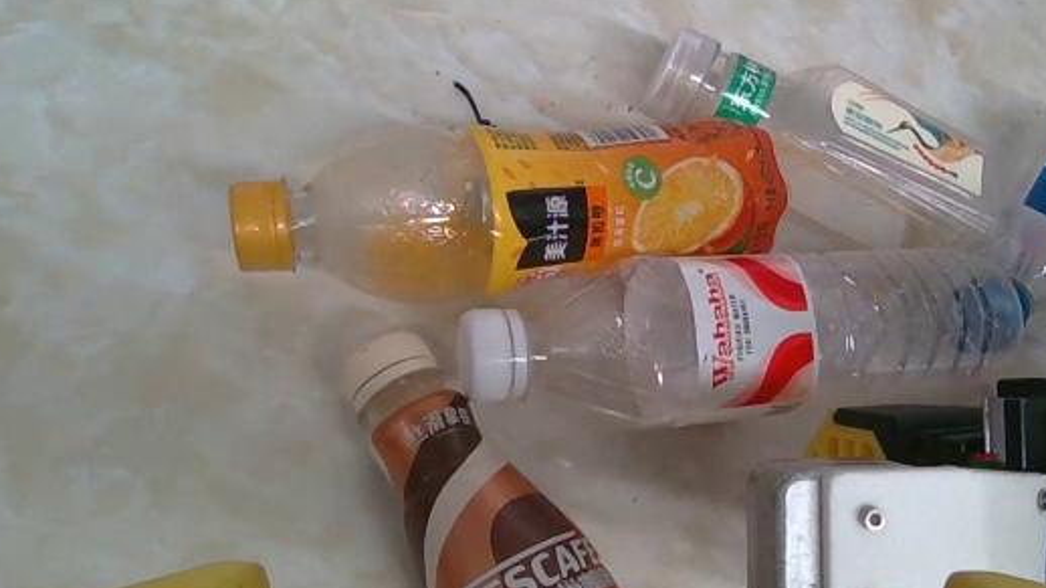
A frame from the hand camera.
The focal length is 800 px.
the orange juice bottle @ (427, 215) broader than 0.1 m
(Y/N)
N

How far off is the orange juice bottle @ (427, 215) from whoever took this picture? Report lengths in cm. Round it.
27

